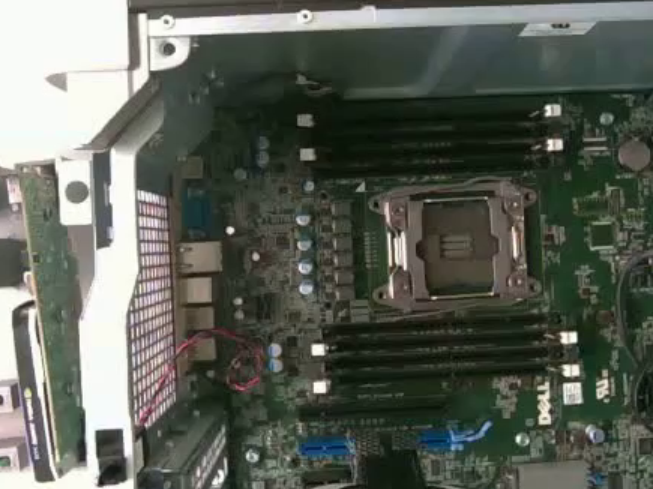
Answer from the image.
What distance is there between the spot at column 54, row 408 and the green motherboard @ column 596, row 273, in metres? 0.316 metres
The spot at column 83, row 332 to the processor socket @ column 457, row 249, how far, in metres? 0.221 metres
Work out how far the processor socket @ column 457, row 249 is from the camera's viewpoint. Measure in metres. 0.358 metres
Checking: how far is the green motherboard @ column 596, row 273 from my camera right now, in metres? 0.358 metres
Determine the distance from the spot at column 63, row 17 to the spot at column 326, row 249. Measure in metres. 0.195 metres
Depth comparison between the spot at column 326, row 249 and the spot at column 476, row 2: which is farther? The spot at column 326, row 249
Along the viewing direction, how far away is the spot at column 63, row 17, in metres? 0.215 metres
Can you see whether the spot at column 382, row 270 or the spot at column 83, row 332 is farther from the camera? The spot at column 382, row 270
